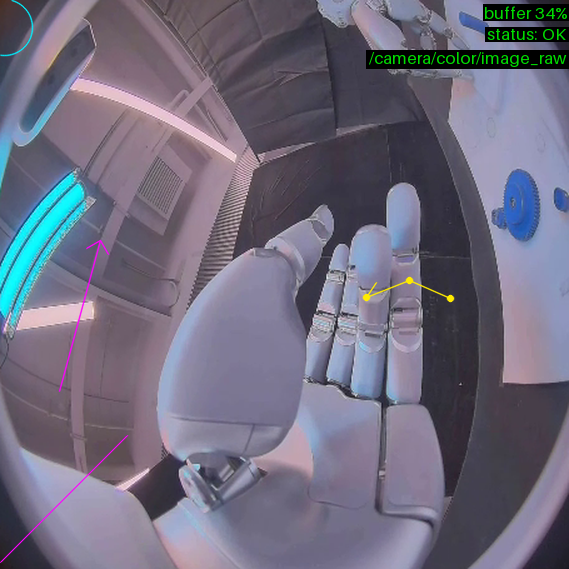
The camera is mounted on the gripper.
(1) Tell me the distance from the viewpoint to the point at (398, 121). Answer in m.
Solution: 0.786 meters
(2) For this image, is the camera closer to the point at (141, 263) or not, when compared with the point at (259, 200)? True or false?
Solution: false
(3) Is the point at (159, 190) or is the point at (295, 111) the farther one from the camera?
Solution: the point at (159, 190)
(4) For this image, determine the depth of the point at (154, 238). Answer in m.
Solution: 1.478 meters
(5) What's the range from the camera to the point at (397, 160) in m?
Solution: 0.741 meters
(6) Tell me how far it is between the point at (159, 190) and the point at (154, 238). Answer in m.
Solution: 0.403 meters
